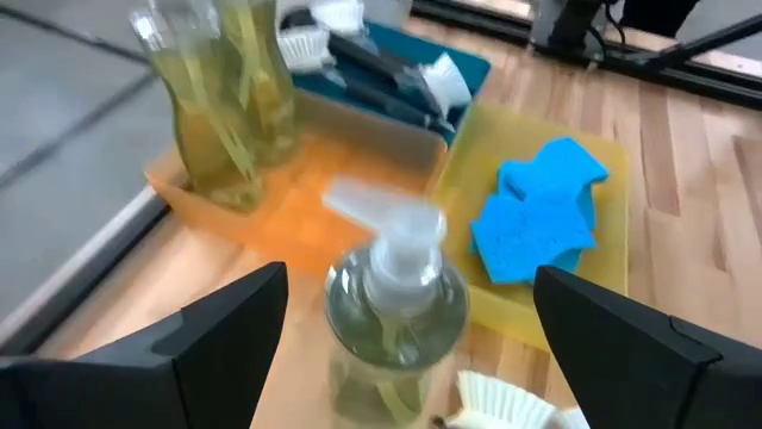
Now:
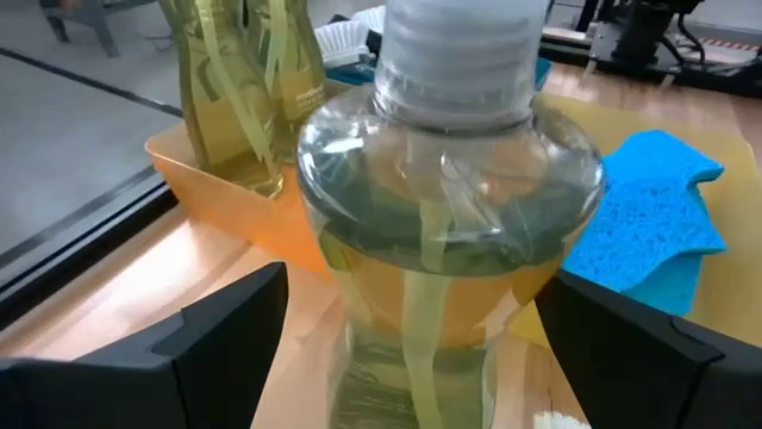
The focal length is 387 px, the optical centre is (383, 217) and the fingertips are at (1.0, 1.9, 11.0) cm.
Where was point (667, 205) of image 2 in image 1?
[562, 214]
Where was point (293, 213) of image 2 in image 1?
[273, 222]
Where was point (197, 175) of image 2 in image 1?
[192, 199]
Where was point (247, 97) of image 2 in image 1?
[229, 125]
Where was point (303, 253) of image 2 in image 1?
[288, 254]
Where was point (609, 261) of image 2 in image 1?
[518, 258]
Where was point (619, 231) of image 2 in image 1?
[528, 234]
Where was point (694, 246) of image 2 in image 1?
[575, 245]
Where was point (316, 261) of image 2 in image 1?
[300, 261]
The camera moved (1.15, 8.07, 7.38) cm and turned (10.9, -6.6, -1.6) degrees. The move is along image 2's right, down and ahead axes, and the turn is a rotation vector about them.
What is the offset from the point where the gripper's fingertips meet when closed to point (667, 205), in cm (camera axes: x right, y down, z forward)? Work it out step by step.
In image 1: (562, 214)
Lens distortion: small
Corrected for the turn = (562, 214) rotated by (-10.9, 6.6, 1.6) degrees = (623, 297)
Parallax in y = 297 − 205 = 92 px
Pixels from centre = 297 − 217 = 80 px
Depth = (focal length × move down − pixels from centre × move ahead) ÷ parallax = (387 × 8.07 − 80 × 7.38) ÷ 92 = (3123.09 − 590.4) ÷ 92 = 2532.69 ÷ 92 = 27.5 cm
Right of the camera ≈ 20.4 cm
Down from the camera ≈ -0.9 cm
From the fingertips = (right, down, depth) − fingertips = (20.4, -0.9, 27.5) − (1.0, 1.9, 11.0) = (19.4, -2.8, 16.5) cm
Between the fingers? no
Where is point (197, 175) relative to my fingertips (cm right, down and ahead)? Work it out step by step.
In image 1: (192, 199)
Lens distortion: small
Corrected for the turn = (192, 199) rotated by (-10.9, 6.6, 1.6) degrees = (243, 268)
Parallax in y = 268 − 175 = 93 px
Pixels from centre = 268 − 217 = 51 px
Depth = (focal length × move down − pixels from centre × move ahead) ÷ parallax = (387 × 8.07 − 51 × 7.38) ÷ 93 = (3123.09 − 376.38) ÷ 93 = 2746.71 ÷ 93 = 29.5 cm
Right of the camera = (x − centre x) × depth ÷ focal length = (197 − 383) × 29.5 ÷ 387 = -14.2 cm
Down from the camera = (y − centre y) × depth ÷ focal length = (175 − 217) × 29.5 ÷ 387 = -3.2 cm
From the fingertips = (right, down, depth) − fingertips = (-14.2, -3.2, 29.5) − (1.0, 1.9, 11.0) = (-15.2, -5.1, 18.5) cm
Between the fingers? no
